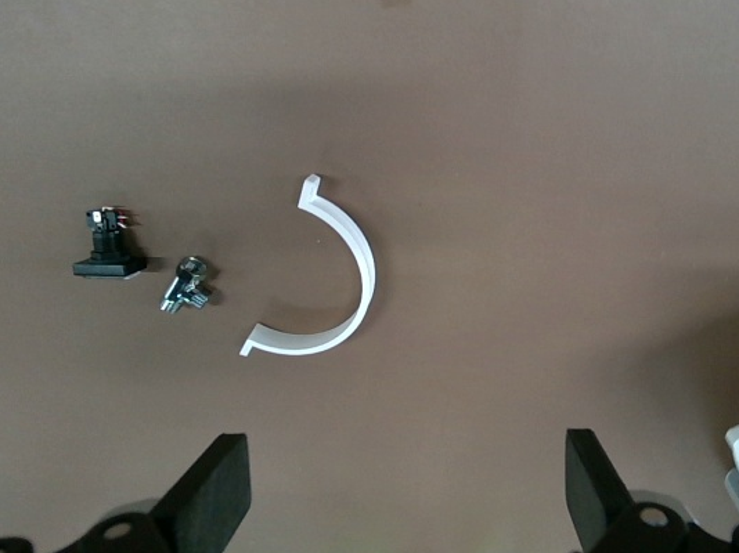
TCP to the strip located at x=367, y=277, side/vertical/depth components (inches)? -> left by 2.3 / up by 0.1 / forward by 12.4
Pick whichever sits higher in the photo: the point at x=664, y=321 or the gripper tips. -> the point at x=664, y=321
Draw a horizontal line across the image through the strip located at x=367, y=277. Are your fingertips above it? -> no
